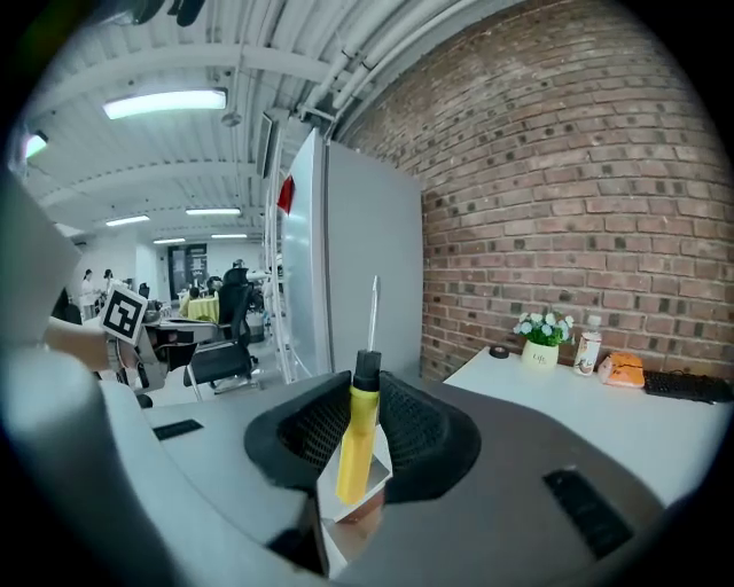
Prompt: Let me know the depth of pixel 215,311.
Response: ~2.276 meters

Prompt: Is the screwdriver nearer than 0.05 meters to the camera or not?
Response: no

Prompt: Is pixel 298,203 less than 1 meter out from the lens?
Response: yes

